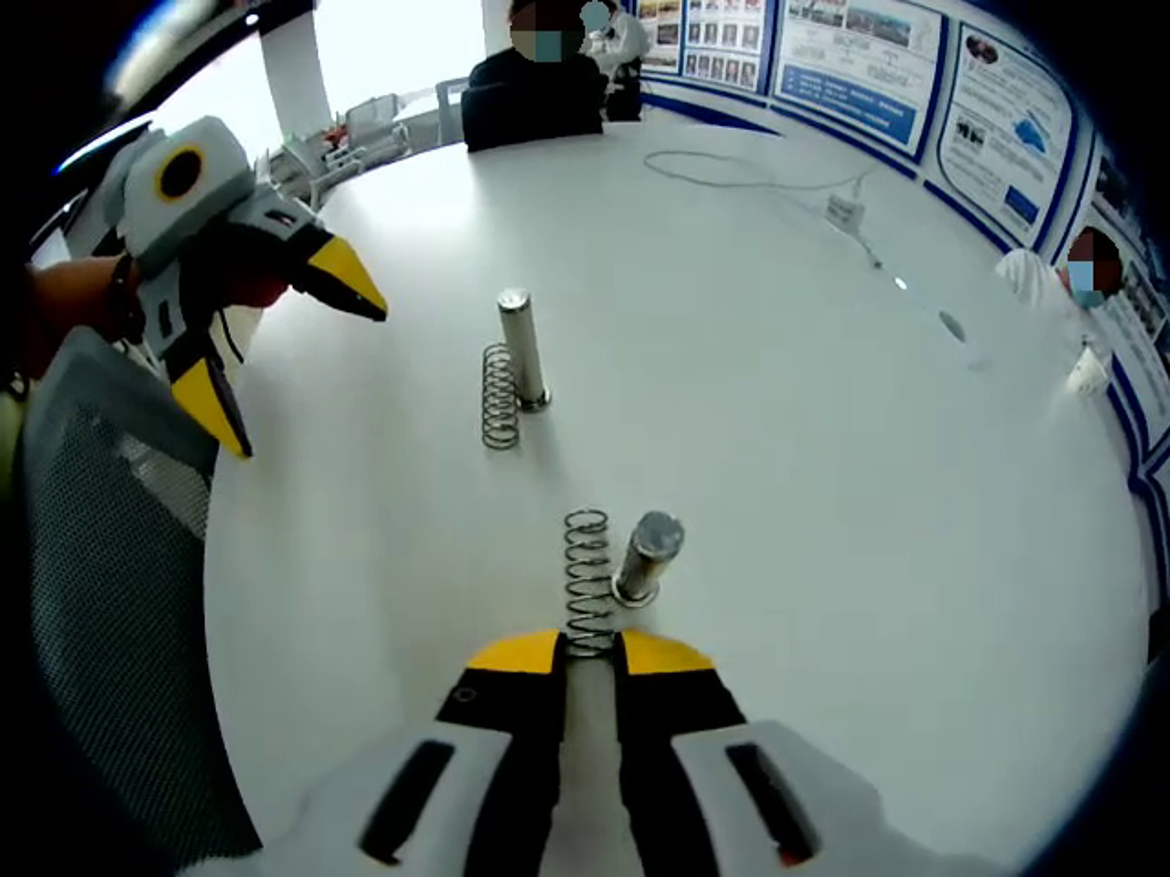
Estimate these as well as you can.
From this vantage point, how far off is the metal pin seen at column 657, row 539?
3.2 inches
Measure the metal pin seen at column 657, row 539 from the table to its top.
2.3 inches
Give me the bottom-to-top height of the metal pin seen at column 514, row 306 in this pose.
2.3 inches
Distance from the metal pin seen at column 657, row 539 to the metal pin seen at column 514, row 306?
3.6 inches
